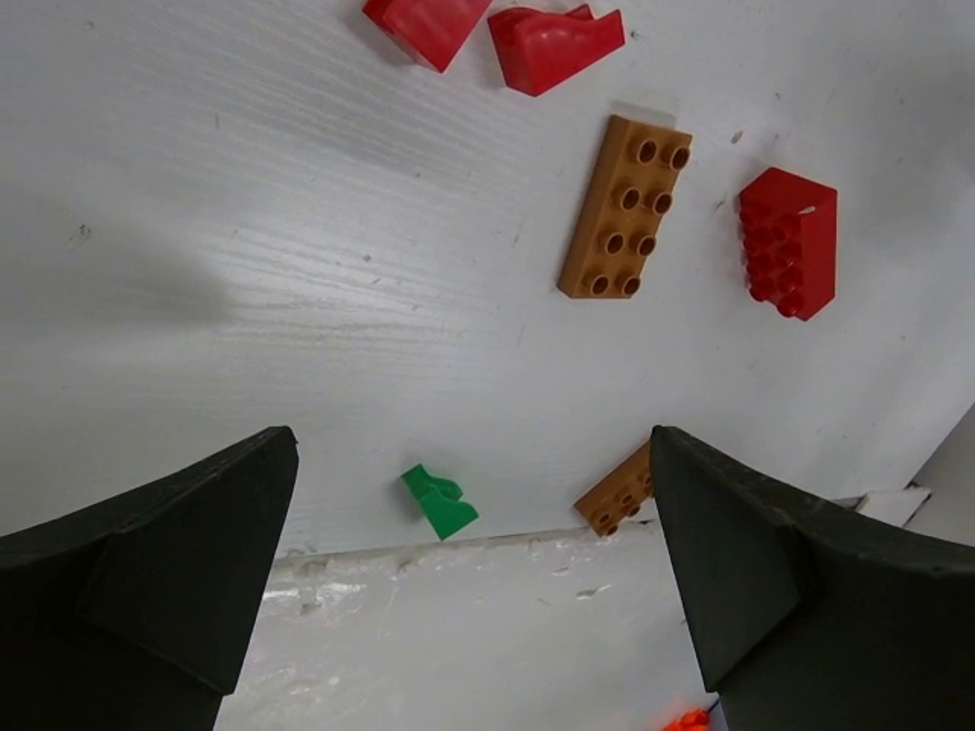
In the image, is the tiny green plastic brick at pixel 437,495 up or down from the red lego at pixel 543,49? Down
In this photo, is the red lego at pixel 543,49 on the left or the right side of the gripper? Right
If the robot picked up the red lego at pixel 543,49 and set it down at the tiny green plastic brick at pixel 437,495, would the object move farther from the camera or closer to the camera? Farther
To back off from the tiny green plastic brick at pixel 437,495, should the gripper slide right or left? Right
